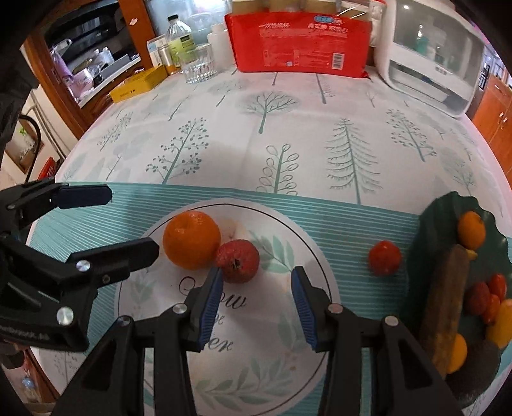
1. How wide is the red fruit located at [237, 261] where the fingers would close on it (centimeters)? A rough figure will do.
3
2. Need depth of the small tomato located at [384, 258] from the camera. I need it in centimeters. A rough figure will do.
12
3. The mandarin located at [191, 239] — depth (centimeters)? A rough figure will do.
13
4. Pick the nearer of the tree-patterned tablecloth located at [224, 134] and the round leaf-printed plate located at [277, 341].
round leaf-printed plate
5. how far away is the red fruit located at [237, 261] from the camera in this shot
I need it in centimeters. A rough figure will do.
13
